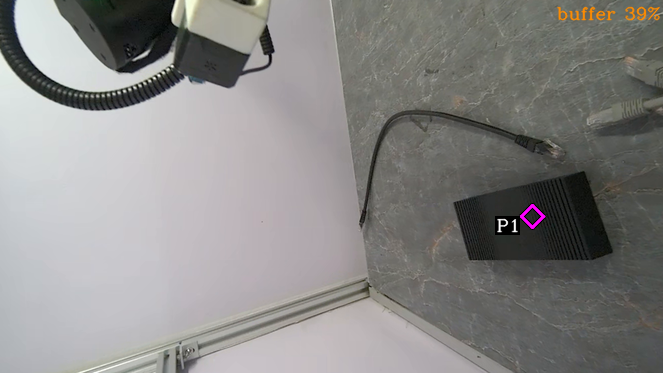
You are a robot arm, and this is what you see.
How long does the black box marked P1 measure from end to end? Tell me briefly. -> Probably 13.8 centimeters.
